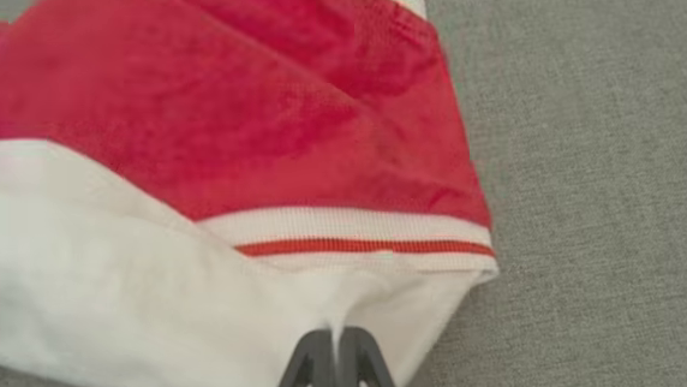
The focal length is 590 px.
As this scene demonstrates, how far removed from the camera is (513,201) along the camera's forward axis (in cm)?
20.5

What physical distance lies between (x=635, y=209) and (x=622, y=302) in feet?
0.112

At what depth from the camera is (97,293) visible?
4.93 inches

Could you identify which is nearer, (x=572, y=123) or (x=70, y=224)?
(x=70, y=224)

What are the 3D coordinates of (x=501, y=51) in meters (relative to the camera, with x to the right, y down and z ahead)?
(0.060, -0.053, 0.240)

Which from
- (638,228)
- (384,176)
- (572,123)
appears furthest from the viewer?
(572,123)

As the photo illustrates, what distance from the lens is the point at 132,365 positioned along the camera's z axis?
5.00 inches

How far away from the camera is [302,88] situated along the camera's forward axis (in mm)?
175

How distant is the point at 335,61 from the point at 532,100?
0.269 ft

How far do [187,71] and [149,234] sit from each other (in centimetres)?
5.8

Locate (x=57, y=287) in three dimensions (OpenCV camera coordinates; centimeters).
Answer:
(-6.0, 2.0, 12.3)

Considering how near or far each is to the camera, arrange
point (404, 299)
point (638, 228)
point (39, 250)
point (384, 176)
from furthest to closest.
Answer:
point (638, 228) > point (384, 176) > point (404, 299) > point (39, 250)

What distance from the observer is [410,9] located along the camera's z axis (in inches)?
7.68

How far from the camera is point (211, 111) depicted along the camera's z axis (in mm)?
173

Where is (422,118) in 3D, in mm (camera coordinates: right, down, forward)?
(24, -22, 188)

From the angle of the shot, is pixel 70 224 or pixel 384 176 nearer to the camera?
pixel 70 224

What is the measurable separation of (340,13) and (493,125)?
71 millimetres

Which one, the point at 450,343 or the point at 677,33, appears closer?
the point at 450,343

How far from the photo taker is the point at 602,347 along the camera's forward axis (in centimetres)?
17.5

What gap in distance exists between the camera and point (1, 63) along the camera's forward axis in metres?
0.177

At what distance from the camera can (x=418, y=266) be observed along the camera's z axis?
0.508ft

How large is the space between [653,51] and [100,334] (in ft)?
0.717

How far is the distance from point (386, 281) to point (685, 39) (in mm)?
169
